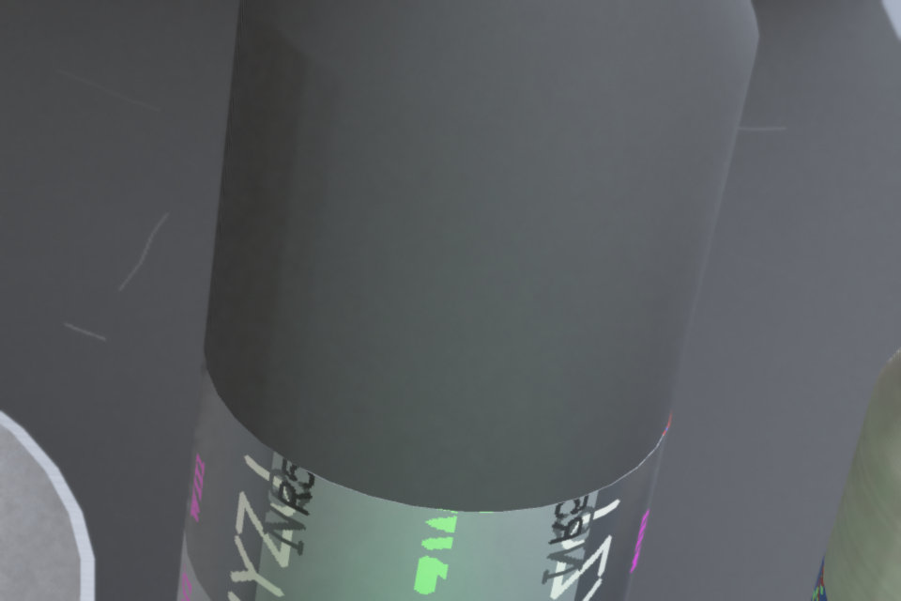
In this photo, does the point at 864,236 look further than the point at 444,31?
Yes

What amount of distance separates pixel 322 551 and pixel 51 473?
0.154m

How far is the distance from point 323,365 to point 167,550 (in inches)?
9.43

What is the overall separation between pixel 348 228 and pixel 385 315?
1.6 centimetres

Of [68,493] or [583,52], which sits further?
[68,493]

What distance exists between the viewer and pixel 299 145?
40.4cm

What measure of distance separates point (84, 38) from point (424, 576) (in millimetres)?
465

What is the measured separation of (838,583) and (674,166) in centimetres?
7.9

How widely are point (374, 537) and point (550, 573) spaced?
0.034 metres

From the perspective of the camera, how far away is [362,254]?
0.405 metres

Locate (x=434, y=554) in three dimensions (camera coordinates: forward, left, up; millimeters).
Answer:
(435, 3, -44)

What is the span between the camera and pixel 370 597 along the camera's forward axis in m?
0.442

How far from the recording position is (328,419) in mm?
425

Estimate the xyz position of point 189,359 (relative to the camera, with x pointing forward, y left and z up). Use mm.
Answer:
(718, 75, -17)

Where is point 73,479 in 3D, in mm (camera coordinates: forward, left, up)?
(666, 101, -48)

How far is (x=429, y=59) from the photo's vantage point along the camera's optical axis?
38.6 centimetres

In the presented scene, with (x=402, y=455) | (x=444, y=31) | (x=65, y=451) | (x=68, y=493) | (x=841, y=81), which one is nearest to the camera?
(x=444, y=31)

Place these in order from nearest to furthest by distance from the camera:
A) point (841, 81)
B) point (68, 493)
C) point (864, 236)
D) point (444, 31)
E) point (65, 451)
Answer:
point (444, 31)
point (68, 493)
point (65, 451)
point (864, 236)
point (841, 81)

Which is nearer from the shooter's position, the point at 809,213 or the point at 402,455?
the point at 402,455

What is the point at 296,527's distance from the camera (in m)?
0.440

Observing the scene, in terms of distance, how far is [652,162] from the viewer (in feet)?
1.310

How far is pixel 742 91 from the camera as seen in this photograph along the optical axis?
0.415 meters

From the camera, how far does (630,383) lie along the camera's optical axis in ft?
1.407
